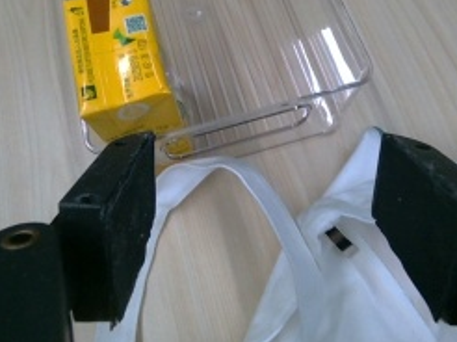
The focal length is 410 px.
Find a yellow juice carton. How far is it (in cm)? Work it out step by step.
Location: (123, 92)
Endpoints: (76, 77), (158, 54)
Apparent span = √((158 - 76)² + (77 - 54)²) = 85 px
Actual span ≈ 3.7 cm
Distance = focal length × actual span / apparent span = 410 × 3.7 / 85 = 17.8 cm
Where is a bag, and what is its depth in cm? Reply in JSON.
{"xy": [342, 303], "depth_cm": 22.4}
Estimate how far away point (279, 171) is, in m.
0.275
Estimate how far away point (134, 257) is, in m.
0.078
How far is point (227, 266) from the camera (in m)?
0.256
